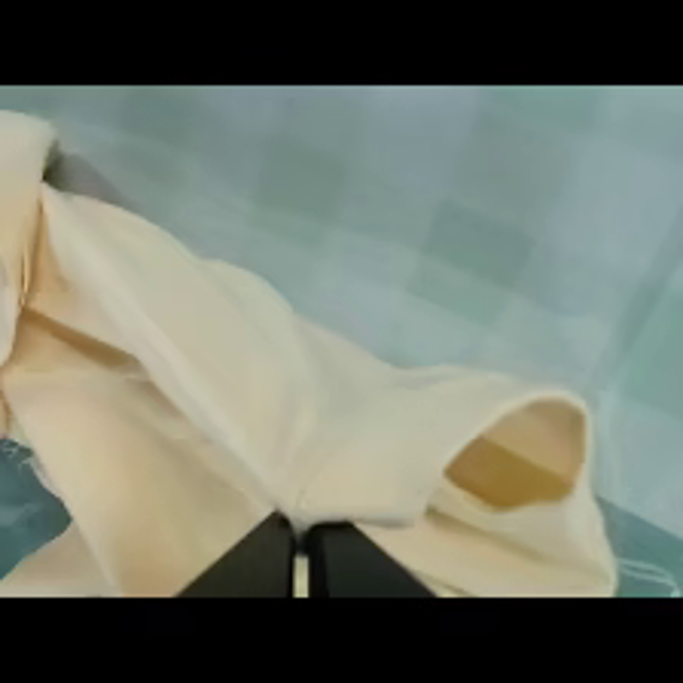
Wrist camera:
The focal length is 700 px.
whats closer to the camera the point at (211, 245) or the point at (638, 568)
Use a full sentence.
Of the point at (211, 245) and the point at (638, 568), nearest the camera position is the point at (638, 568).
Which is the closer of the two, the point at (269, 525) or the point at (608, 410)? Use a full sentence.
Depth-wise, of the point at (269, 525) and the point at (608, 410), the nearer is the point at (269, 525).
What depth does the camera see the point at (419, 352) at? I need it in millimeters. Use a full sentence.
The range from the camera to the point at (419, 352) is 287 millimeters.
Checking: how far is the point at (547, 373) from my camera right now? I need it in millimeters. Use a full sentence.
Relative to the camera, the point at (547, 373) sits at a depth of 265 millimeters.
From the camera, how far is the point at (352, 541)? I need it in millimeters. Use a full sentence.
The estimated depth of the point at (352, 541) from the camera is 161 millimeters.
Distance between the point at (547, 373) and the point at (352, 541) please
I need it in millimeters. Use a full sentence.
The distance of the point at (547, 373) from the point at (352, 541) is about 138 millimeters.
